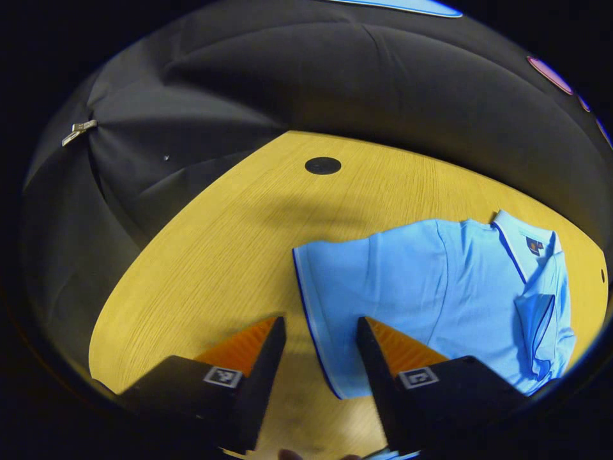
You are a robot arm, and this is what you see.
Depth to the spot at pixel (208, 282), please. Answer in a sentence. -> The camera is separated from the spot at pixel (208, 282) by 0.164 meters.
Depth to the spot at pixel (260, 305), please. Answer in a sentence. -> The camera is separated from the spot at pixel (260, 305) by 0.149 meters.
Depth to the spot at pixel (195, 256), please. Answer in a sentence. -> The camera is separated from the spot at pixel (195, 256) by 0.185 meters.
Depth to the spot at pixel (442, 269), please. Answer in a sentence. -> The camera is separated from the spot at pixel (442, 269) by 0.160 meters.
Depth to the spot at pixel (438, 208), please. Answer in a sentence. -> The camera is separated from the spot at pixel (438, 208) by 0.211 meters.
